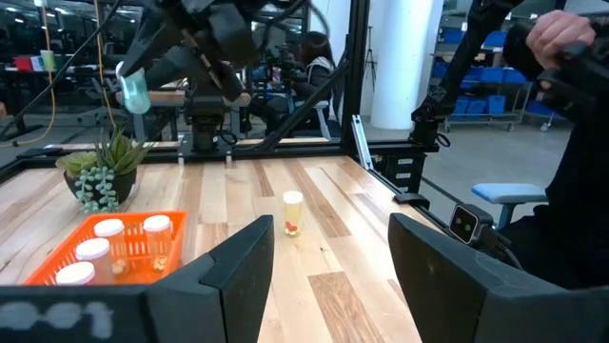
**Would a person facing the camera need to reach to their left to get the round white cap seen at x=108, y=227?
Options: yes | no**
no

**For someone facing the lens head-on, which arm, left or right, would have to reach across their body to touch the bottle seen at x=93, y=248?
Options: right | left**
left

